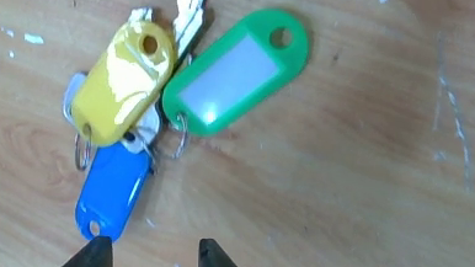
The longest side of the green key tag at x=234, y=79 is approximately 4.9 cm.
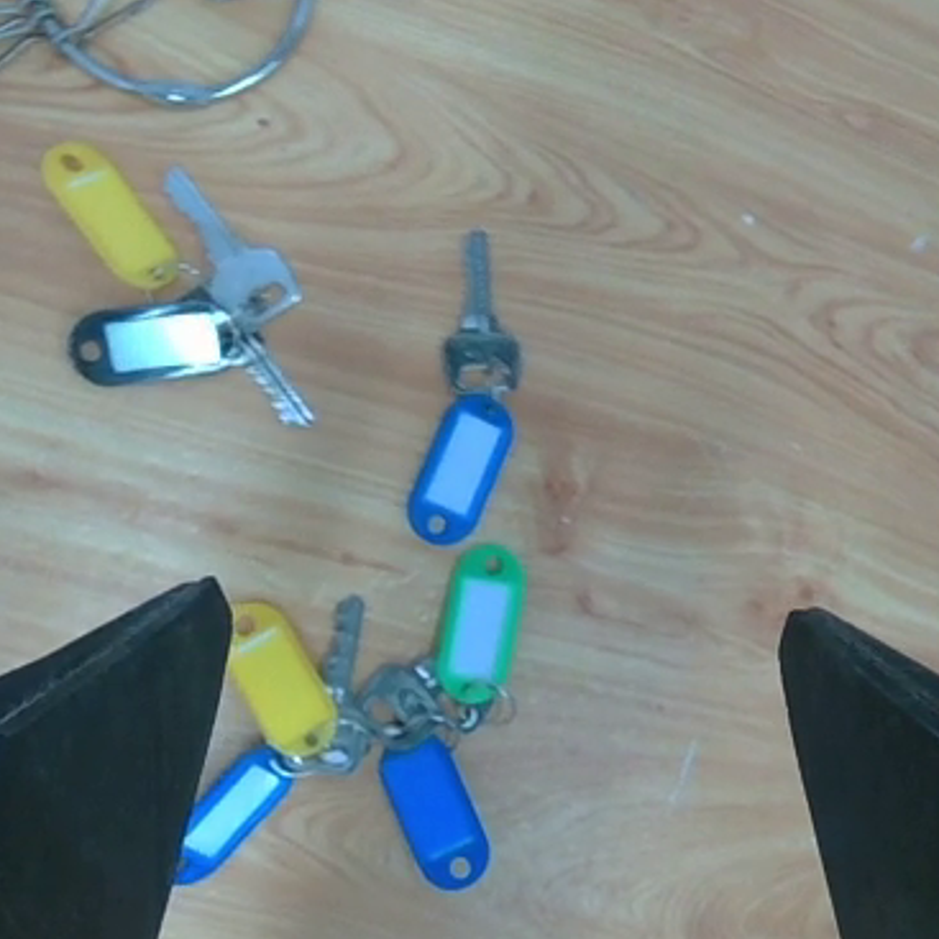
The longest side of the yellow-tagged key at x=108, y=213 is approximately 5.0 cm.
